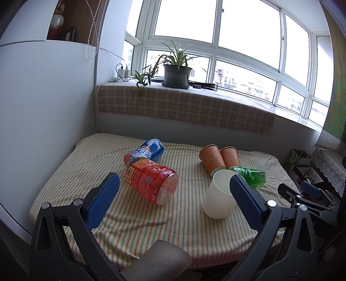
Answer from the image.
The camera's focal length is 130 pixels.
line length the green tea bottle seen at (251, 176) to the plain white cup seen at (218, 196)	157 millimetres
distance camera to the striped tablecloth seen at (134, 221)	217 millimetres
the red bottle seen at (151, 183) or the blue bottle seen at (144, 152) farther away	The blue bottle
